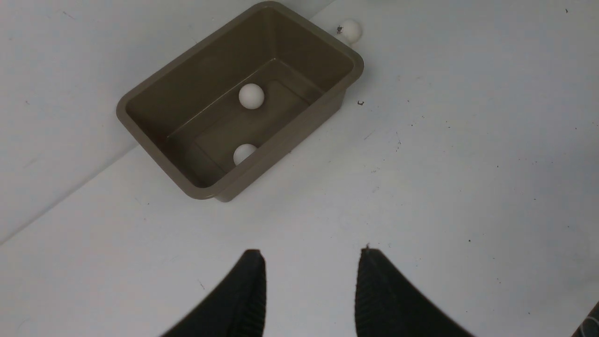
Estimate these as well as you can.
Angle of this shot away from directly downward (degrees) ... 32
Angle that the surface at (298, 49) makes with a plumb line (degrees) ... 9
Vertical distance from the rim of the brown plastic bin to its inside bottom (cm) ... 9
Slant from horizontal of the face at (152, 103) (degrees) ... 83
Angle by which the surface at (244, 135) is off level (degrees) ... 0
